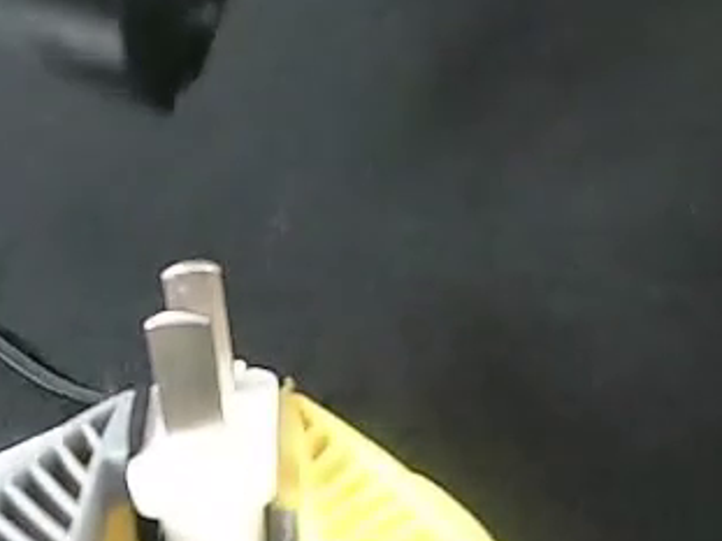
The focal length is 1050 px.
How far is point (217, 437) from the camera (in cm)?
11.3
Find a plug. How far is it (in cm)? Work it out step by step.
Pixel: (214, 511)
Edge pixels: (131, 499), (272, 499)
Apparent size = 272 − 131 = 141 px
Actual size ≈ 1.5 cm
Depth = focal length × actual size ÷ apparent size = 1050 × 1.5 ÷ 141 = 11.2 cm
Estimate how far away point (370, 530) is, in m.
0.103
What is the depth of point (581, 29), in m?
0.255
